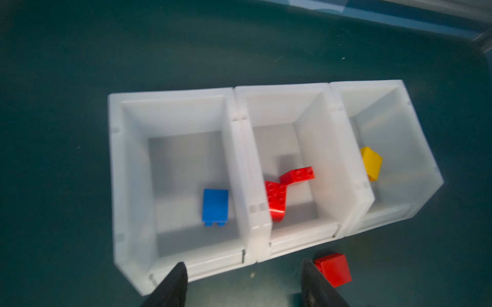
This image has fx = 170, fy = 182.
Suppose I flip the picture like a mirror. Where does the yellow brick seen at <371, 163> land relative to the single blue brick seen at <215, 206>: right or left?
[A] left [B] right

A

Copying the photo's arrangement of the single blue brick seen at <215, 206> and the yellow brick seen at <371, 163> onto a shelf, which side would the single blue brick seen at <215, 206> occupy, left or right?
[A] left [B] right

A

